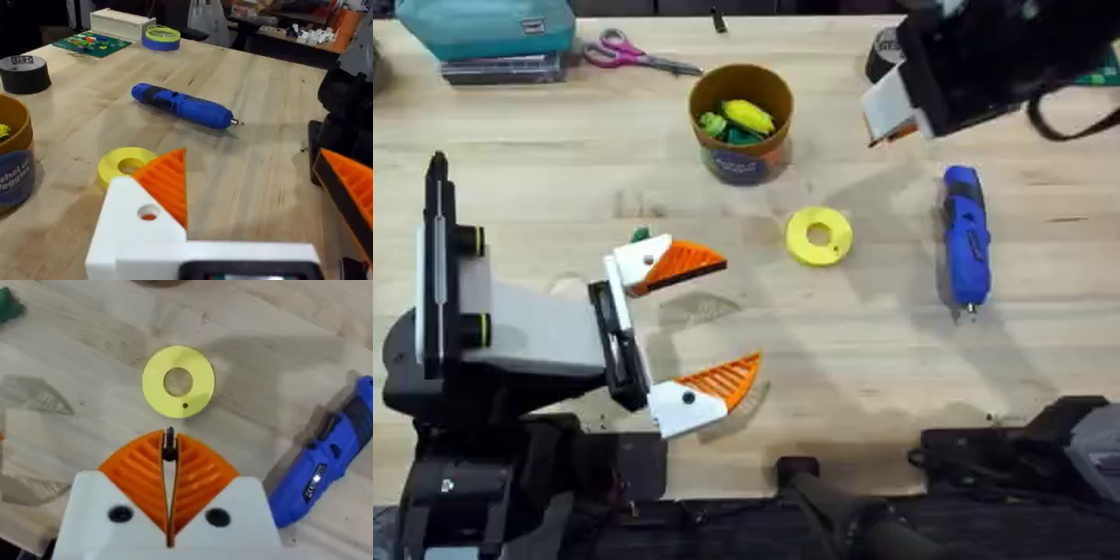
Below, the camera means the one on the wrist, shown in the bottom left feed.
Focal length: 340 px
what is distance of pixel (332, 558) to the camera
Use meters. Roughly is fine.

I'd estimate 0.47m.

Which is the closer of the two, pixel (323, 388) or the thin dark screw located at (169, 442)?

The thin dark screw located at (169, 442) is the nearer one.

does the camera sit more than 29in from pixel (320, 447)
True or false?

False.

